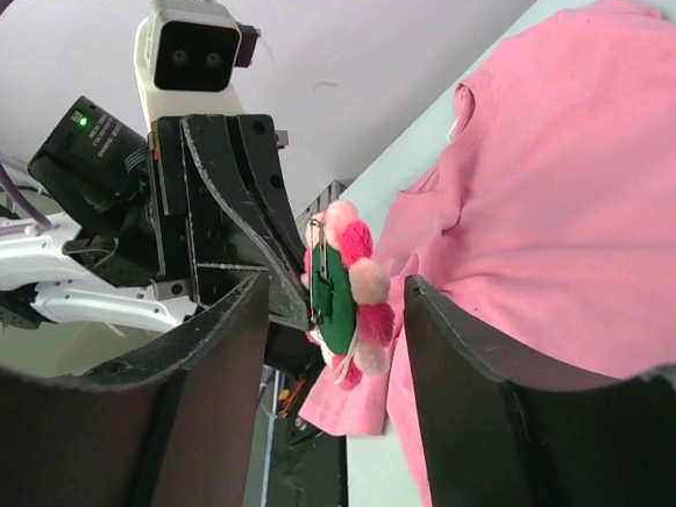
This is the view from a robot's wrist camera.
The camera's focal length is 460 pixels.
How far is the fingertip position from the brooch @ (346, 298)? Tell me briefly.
The brooch @ (346, 298) is 0.7cm away.
